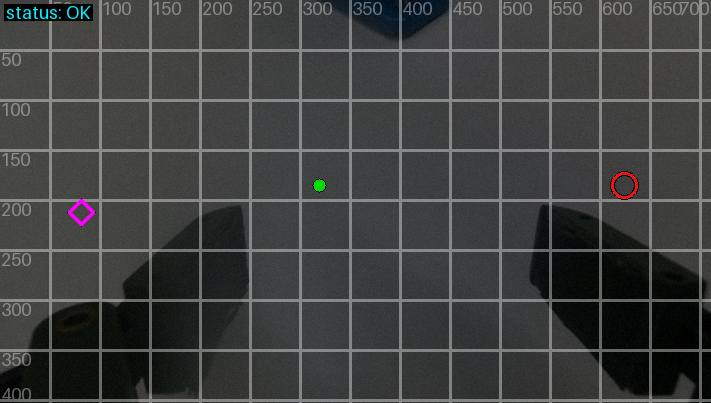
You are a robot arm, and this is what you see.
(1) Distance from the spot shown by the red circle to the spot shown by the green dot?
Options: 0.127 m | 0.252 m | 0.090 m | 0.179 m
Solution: 0.127 m
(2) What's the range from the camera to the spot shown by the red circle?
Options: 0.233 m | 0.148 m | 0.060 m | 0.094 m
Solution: 0.148 m
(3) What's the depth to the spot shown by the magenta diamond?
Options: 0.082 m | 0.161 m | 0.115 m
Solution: 0.161 m
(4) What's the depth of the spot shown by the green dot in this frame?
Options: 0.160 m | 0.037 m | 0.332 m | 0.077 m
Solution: 0.160 m
